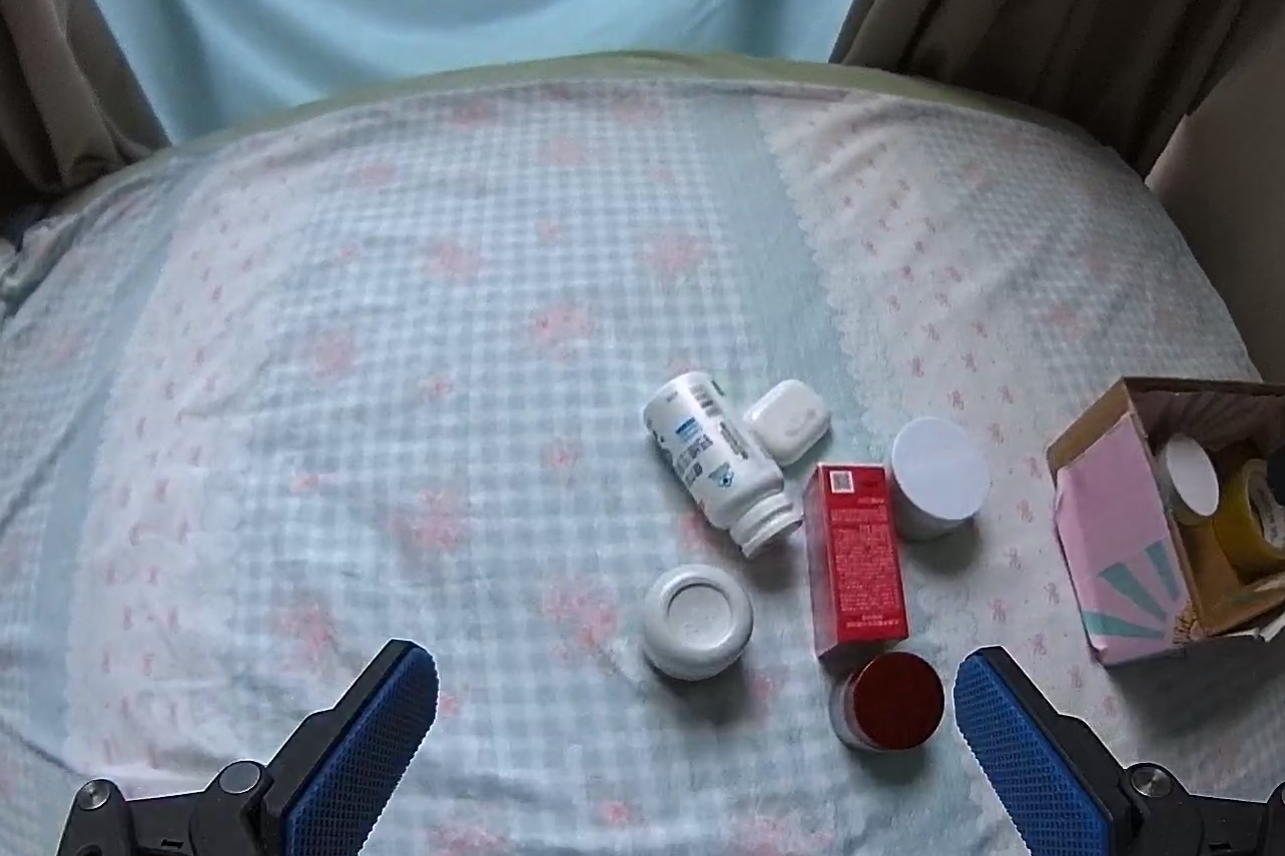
Whats the length of the white pill bottle
=> roughly 10.7cm
Edge to edge, how wide is the white pill bottle?
=> roughly 4.6cm
The red carton is how far from the camera?
=> roughly 31.8cm
Compute the depth of the white pill bottle in camera coordinates.
=> roughly 33.0cm
